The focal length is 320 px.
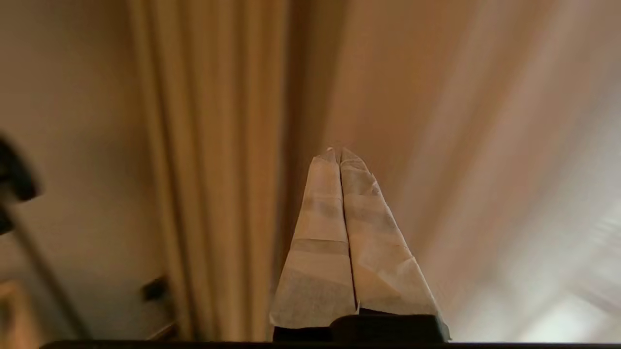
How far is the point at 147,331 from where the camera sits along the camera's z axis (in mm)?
1221

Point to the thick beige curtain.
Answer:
[218,146]

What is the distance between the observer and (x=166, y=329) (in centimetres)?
129.2

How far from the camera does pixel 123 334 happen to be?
1.14 metres

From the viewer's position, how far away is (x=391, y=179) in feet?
1.72
